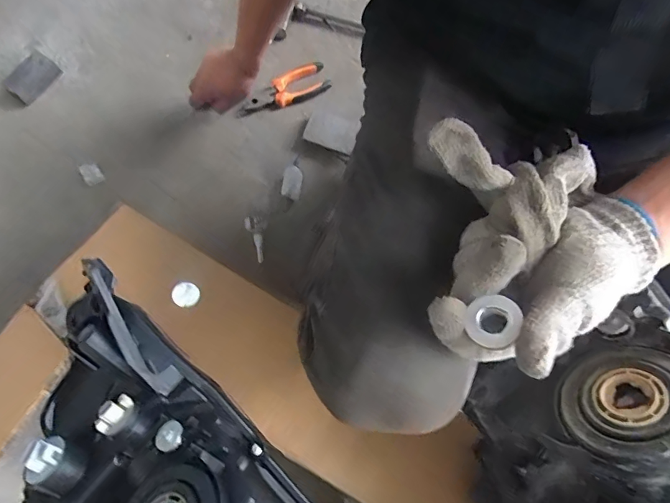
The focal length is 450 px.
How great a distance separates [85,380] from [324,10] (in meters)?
0.73

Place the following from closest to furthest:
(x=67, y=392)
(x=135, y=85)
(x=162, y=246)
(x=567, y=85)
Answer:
(x=567, y=85) < (x=67, y=392) < (x=162, y=246) < (x=135, y=85)

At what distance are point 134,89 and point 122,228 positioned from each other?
13.72 inches

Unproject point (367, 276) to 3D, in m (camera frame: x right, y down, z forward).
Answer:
(0.023, 0.017, 0.308)

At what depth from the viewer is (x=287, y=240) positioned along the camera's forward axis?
708mm

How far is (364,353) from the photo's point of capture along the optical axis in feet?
0.95

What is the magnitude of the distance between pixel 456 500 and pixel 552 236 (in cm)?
31.9

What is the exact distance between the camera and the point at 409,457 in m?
0.48

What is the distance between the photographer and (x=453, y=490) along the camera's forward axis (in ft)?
1.51

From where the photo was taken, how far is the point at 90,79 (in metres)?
0.82

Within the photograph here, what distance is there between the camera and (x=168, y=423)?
376 mm

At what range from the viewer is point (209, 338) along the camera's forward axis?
55.9cm

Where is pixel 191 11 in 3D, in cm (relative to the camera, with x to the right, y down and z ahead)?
(-26.8, -44.7, 83.9)

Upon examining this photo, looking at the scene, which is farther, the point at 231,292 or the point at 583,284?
the point at 231,292

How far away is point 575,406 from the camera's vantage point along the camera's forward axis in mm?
330

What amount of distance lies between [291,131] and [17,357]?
511 millimetres

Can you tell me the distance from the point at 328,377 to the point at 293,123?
1.847 ft

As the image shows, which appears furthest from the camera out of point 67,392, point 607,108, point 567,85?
point 67,392

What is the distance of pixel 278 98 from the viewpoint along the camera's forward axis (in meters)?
0.78

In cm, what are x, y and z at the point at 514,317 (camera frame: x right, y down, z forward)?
(9.9, 3.7, 24.9)

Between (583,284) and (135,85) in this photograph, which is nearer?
(583,284)

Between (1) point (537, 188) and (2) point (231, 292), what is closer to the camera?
(1) point (537, 188)

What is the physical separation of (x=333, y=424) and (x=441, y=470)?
12.2 cm
